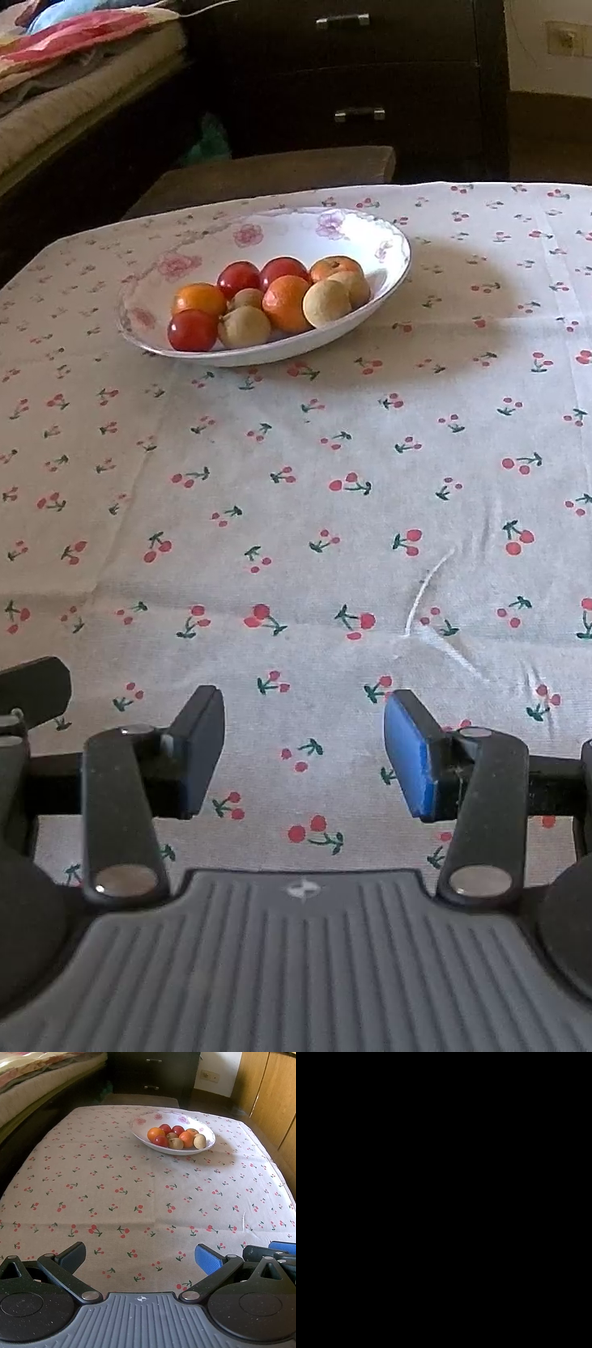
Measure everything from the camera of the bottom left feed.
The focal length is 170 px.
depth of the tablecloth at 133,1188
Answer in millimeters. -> Maybe 268 millimeters.
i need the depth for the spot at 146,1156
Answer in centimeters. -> It's 32.1 centimeters away.
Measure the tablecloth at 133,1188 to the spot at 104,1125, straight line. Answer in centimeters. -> Somewhere around 23.1 centimeters.
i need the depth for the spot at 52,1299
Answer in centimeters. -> Its depth is about 5.0 centimeters.
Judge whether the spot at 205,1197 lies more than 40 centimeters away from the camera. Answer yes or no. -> No
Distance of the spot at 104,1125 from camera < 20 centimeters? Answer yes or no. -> No
